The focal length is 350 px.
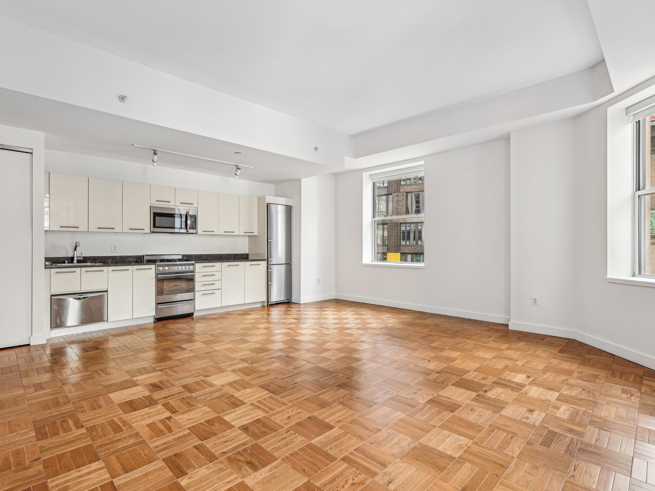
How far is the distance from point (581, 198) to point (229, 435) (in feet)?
14.5

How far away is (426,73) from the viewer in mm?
3797

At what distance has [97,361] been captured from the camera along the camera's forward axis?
342 cm

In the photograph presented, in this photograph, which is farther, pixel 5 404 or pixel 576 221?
pixel 576 221

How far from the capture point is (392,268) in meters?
6.42

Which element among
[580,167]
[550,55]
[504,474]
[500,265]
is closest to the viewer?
[504,474]

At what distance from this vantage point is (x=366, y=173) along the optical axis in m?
6.88

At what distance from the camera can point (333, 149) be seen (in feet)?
18.8

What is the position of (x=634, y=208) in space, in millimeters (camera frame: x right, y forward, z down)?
(3201, 3619, -383)

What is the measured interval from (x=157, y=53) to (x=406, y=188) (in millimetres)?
4391

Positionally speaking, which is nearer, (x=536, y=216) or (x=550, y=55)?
(x=550, y=55)

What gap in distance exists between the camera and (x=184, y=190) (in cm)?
576

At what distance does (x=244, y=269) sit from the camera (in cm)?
623

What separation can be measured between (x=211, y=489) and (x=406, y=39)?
3.62 meters

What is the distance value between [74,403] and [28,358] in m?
1.57

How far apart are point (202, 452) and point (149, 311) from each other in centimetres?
382

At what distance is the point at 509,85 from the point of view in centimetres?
408

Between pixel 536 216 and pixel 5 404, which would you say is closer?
pixel 5 404

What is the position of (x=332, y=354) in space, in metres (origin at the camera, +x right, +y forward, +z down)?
(0.05, 3.64, 1.14)

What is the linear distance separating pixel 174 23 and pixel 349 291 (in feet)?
17.7

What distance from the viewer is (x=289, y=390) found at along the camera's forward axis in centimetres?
273

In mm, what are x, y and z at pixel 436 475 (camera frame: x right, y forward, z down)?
(537, 1711, 1129)

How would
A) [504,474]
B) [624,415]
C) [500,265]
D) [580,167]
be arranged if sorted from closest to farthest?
1. [504,474]
2. [624,415]
3. [580,167]
4. [500,265]
